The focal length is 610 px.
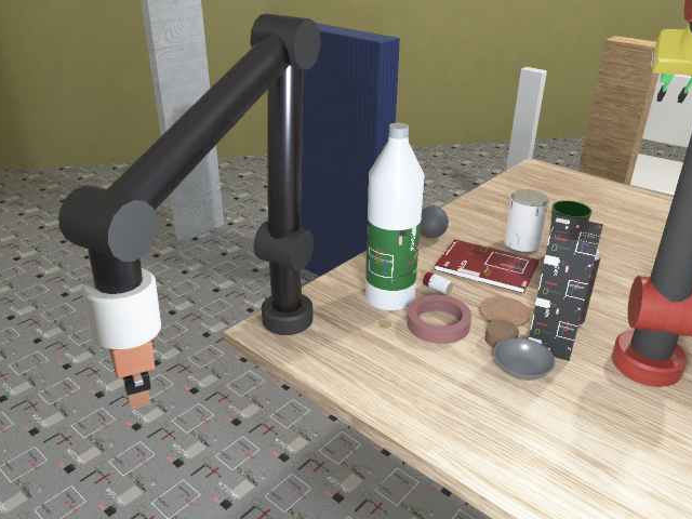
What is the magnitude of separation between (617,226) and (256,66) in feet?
3.046

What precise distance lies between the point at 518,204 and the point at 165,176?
2.450ft

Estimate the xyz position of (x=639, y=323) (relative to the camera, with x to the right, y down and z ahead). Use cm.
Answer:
(41.5, 9.1, 85.6)

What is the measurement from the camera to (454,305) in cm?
102.8

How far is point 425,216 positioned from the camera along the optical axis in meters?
1.241

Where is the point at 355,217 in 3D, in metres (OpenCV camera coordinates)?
(0.038, -0.169, 2.502)

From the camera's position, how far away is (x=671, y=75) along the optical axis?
91.3cm

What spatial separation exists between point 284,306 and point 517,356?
1.216 ft

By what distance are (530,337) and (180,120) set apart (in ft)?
1.982

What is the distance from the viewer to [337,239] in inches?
103.32

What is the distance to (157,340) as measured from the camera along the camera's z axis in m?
2.400

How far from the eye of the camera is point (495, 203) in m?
1.426

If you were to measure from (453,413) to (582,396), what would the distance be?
0.636 ft

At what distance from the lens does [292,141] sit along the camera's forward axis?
2.808ft

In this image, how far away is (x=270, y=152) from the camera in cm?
86.8

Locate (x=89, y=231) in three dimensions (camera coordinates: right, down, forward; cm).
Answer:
(-24.8, -2.7, 60.1)

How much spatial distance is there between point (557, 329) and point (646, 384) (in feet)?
0.480

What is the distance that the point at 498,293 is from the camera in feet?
3.604
